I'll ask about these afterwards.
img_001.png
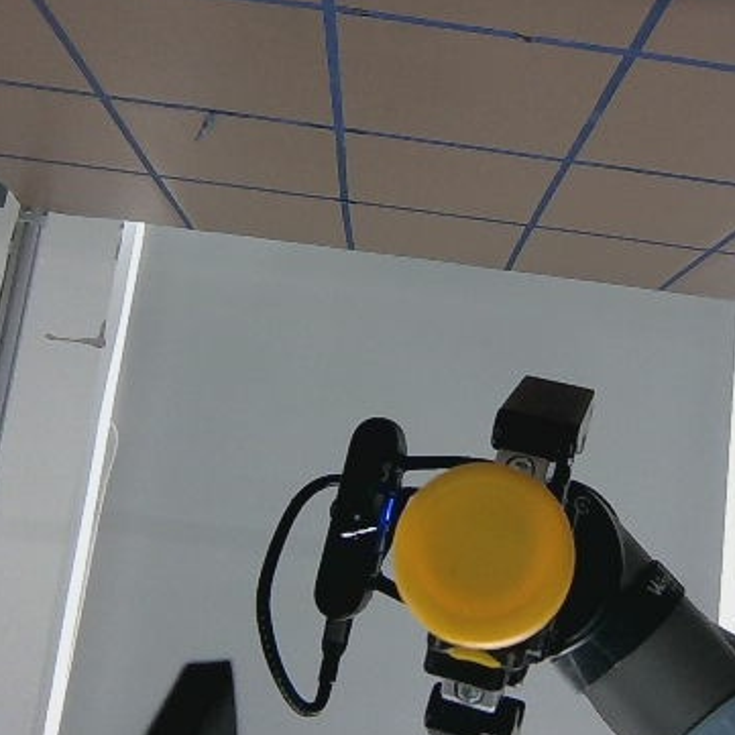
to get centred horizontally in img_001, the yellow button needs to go left.
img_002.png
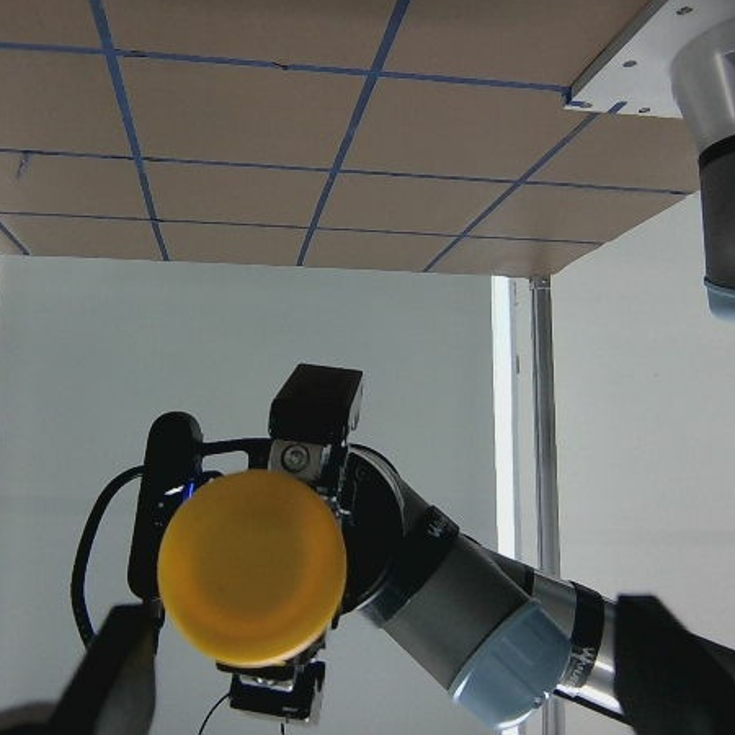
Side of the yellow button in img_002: left.
